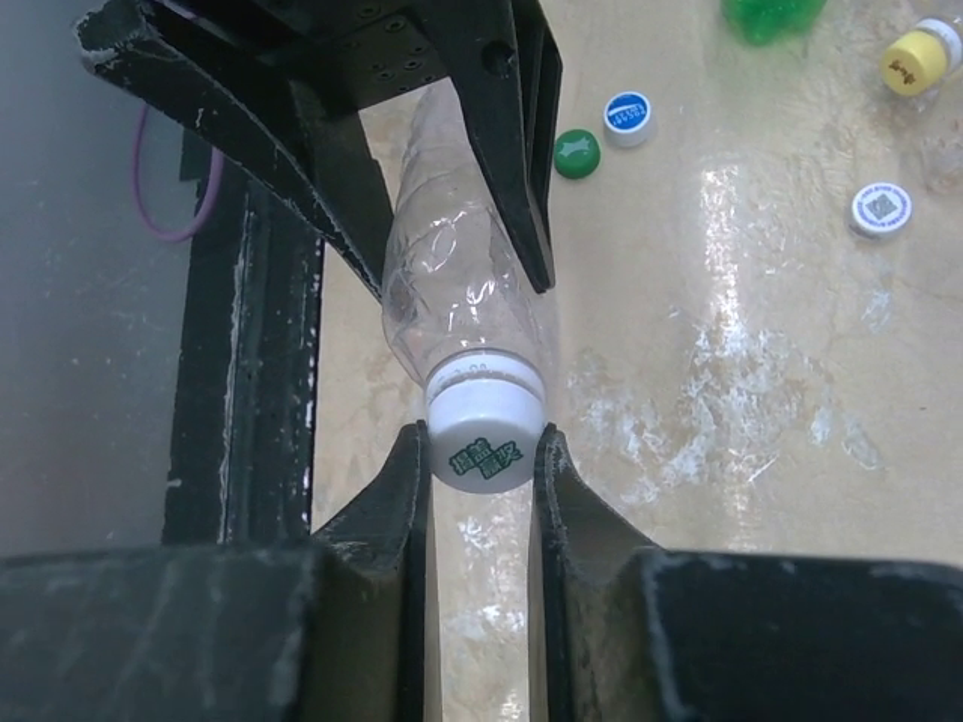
(1) Suppose the lens faces north horizontally: is the white bottle cap located at x=880, y=211 more to the east or west of the image centre?
Solution: East.
(2) If I put my fingers on the left side of the green cap located at x=577, y=146, from the camera's view, are they between the green cap located at x=577, y=146 and the white bottle cap located at x=880, y=211?
Solution: No.
